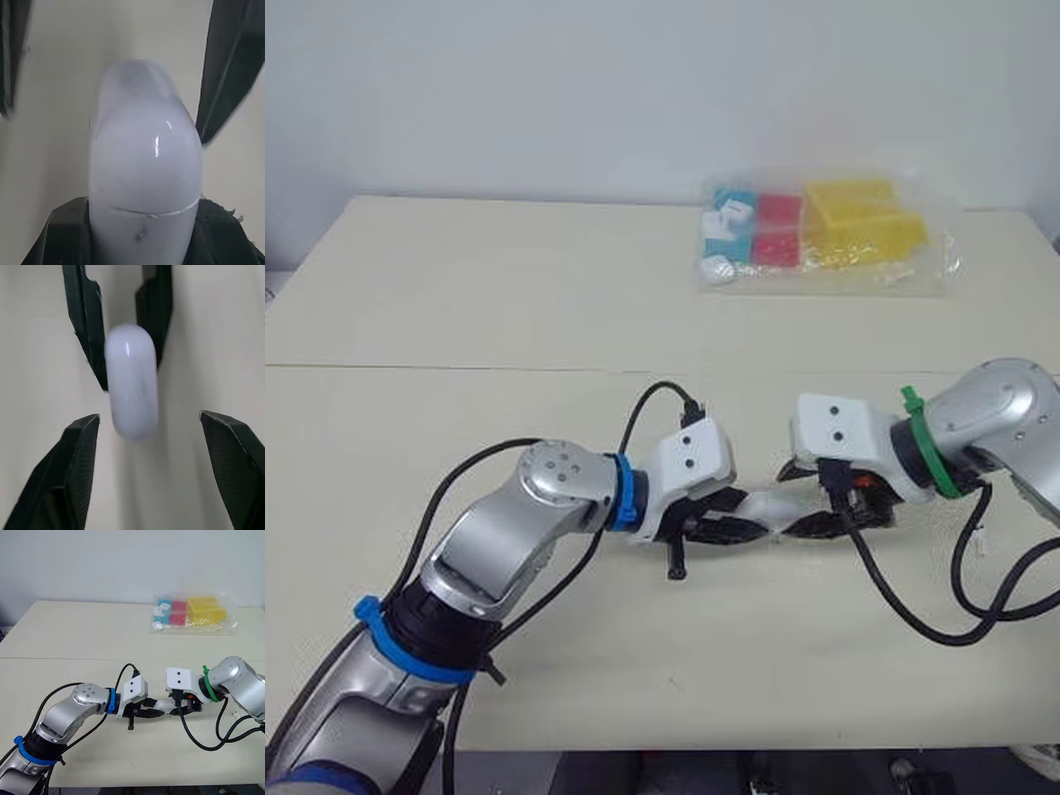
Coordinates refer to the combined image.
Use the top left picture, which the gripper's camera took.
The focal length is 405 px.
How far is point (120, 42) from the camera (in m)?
0.236
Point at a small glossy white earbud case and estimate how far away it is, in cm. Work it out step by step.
Pixel: (143, 194)
Endpoints: (88, 180), (200, 184)
Size in the image = sqrt((200 - 88)^2 + (184 - 180)^2) = 112 px
Actual size ≈ 1.9 cm
Depth = focal length * actual size / size in the image = 405 * 1.9 / 112 = 6.9 cm
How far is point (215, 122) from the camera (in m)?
0.094
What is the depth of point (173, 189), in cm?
6.4
